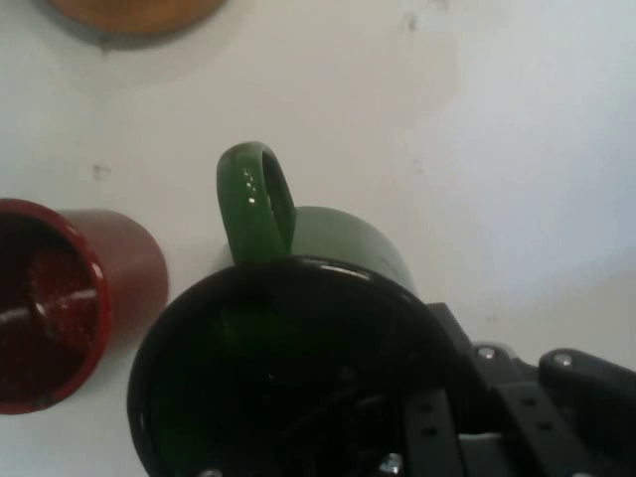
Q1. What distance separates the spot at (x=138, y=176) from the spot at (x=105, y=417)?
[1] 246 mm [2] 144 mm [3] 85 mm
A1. [2] 144 mm

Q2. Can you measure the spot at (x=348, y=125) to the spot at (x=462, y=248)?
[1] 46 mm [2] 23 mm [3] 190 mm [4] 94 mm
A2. [4] 94 mm

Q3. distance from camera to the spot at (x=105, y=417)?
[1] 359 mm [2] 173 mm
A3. [1] 359 mm

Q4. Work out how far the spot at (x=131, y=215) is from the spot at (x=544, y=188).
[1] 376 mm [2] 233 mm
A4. [2] 233 mm

